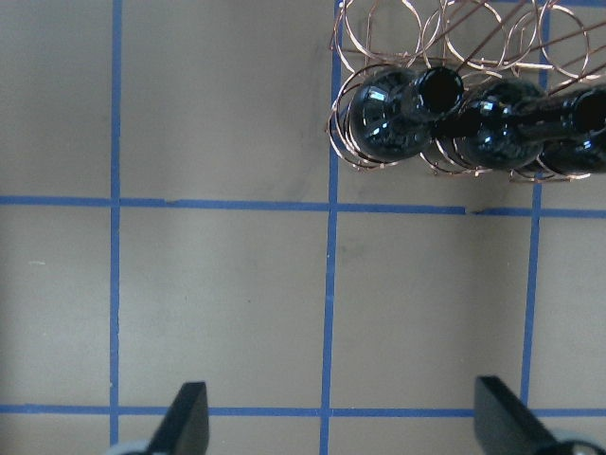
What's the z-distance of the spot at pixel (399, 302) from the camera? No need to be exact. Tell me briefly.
511 mm from the camera.

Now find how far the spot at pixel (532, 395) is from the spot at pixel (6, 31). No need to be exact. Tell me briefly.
736 mm

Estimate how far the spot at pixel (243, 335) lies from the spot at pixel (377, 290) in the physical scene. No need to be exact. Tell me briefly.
Roughly 163 mm in a straight line.

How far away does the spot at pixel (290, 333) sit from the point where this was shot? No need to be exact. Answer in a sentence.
It's about 508 mm away.

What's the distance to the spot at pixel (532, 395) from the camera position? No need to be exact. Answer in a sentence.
It's about 522 mm away.

